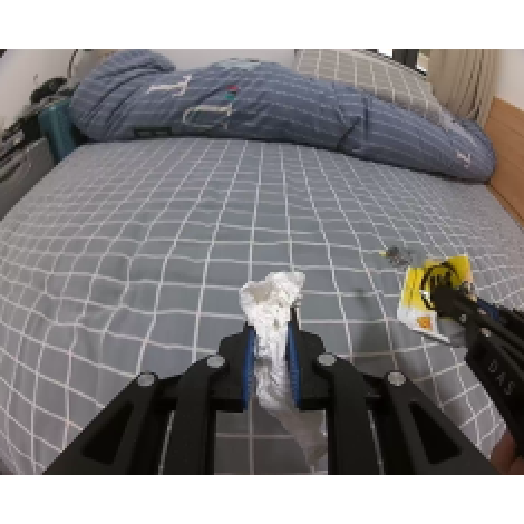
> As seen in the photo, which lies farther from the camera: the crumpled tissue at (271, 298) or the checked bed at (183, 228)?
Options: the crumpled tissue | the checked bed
the checked bed
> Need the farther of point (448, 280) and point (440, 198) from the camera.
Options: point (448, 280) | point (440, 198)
point (440, 198)
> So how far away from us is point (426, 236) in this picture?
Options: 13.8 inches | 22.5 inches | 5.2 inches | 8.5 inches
13.8 inches
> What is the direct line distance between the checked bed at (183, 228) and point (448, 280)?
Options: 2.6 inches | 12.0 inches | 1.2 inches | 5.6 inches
12.0 inches
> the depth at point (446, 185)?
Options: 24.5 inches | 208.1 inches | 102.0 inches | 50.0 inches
24.5 inches
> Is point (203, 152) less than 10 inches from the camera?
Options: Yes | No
No
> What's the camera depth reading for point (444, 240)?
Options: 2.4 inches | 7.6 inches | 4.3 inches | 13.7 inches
13.7 inches
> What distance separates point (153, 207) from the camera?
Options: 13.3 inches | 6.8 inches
13.3 inches
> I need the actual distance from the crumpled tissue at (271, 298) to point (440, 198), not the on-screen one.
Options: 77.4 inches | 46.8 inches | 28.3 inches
28.3 inches
